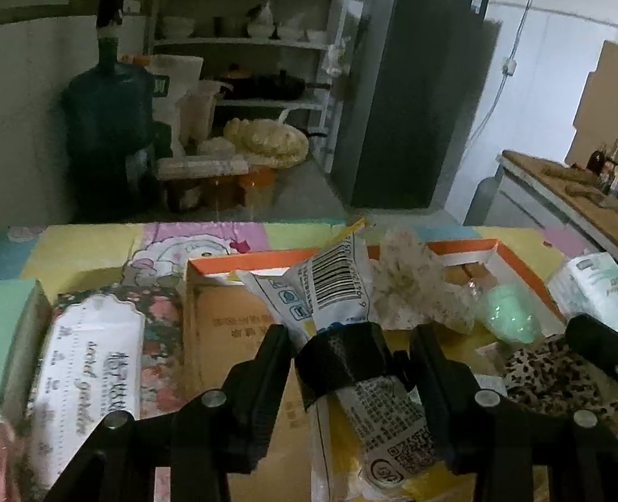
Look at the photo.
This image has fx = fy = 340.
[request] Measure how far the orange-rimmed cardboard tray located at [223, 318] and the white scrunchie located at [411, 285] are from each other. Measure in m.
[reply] 0.13 m.
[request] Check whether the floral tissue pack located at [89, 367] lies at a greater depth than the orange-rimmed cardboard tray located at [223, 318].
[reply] No.
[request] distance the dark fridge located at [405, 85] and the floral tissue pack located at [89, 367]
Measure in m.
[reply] 1.84 m.
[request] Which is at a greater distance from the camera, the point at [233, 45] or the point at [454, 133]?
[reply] The point at [454, 133].
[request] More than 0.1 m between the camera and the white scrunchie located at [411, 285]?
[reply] Yes.
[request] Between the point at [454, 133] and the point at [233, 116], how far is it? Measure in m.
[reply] 1.33 m.
